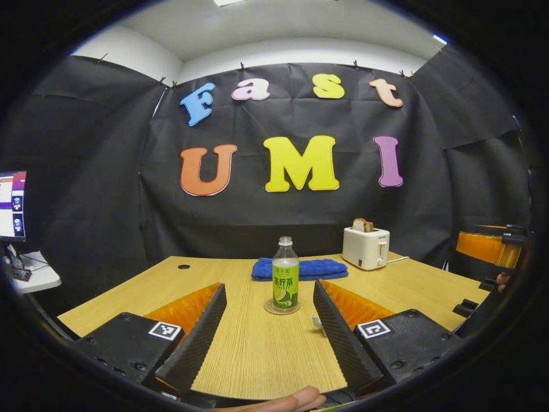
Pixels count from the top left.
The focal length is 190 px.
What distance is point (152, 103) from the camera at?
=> Approx. 80.5 cm
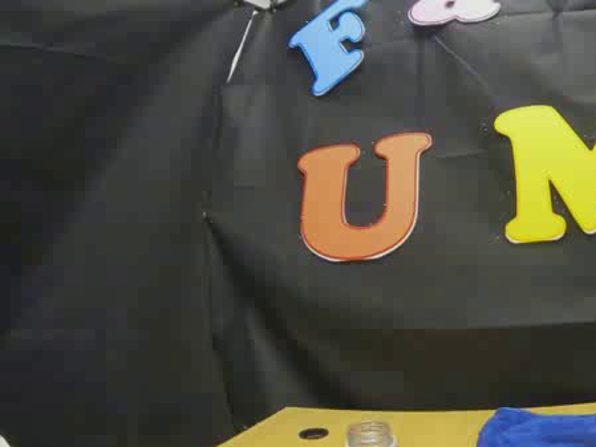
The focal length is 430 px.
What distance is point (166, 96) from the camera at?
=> Approx. 102.4 cm
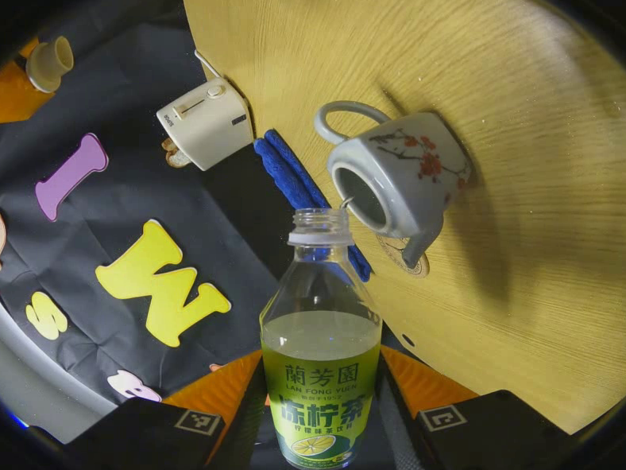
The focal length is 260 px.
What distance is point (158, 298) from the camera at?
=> Approx. 59.0 cm
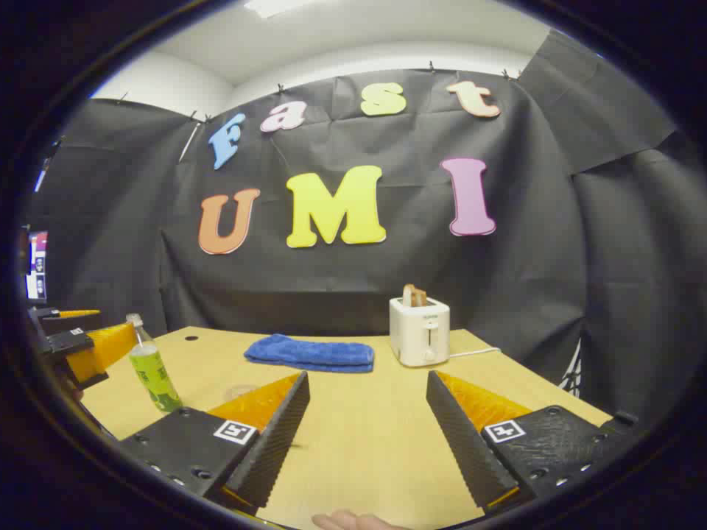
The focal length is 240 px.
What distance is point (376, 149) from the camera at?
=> Approx. 80.2 cm
